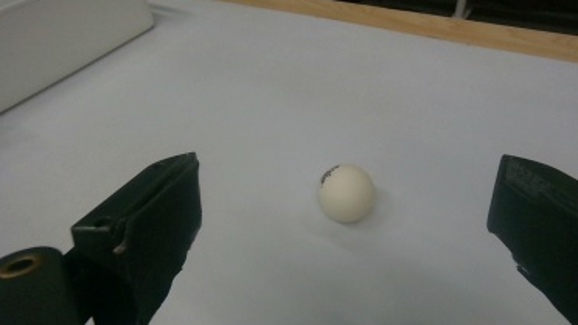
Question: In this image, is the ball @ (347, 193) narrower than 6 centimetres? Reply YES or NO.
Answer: YES

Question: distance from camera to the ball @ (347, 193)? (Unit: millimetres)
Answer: roughly 221 millimetres

